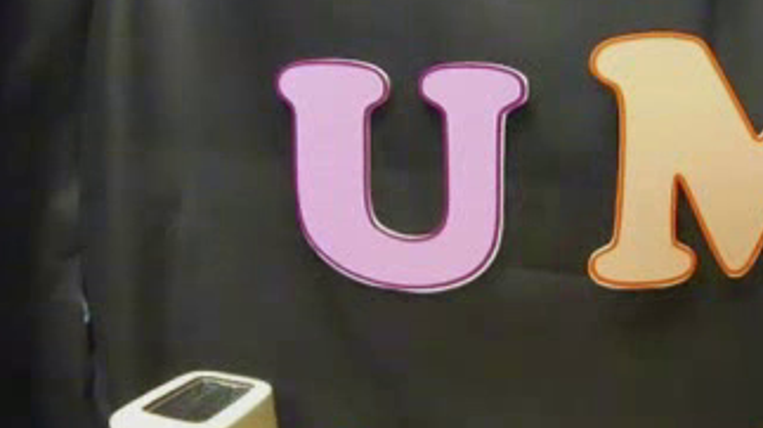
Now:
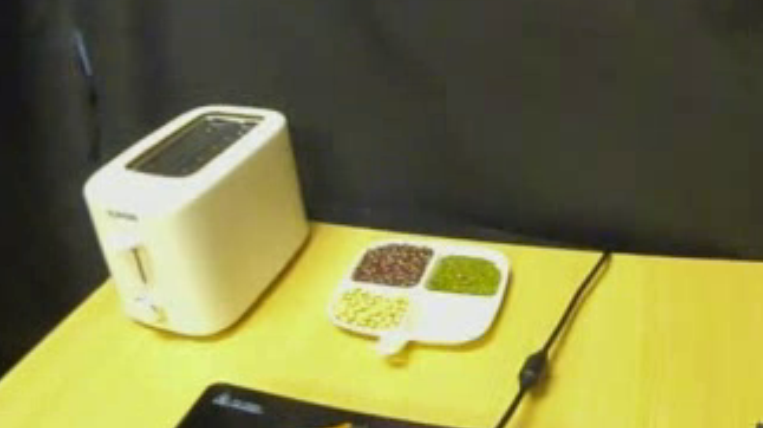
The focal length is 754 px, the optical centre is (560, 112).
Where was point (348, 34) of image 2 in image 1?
[323, 325]
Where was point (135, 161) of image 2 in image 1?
[149, 406]
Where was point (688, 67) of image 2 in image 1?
[600, 357]
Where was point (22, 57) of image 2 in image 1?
[35, 304]
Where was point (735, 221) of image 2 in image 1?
out of view
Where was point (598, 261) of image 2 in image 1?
out of view
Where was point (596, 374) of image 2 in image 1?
out of view
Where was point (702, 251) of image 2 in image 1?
out of view
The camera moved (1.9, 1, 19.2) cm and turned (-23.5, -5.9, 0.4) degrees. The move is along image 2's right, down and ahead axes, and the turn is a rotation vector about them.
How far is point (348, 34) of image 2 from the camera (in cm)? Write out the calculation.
In image 1: (323, 325)
Lens distortion: too large to triangulate
Depth by eye ≈ 70.7 cm
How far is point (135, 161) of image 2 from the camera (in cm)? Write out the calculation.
In image 1: (149, 406)
Lens distortion: too large to triangulate
Depth by eye ≈ 60.3 cm
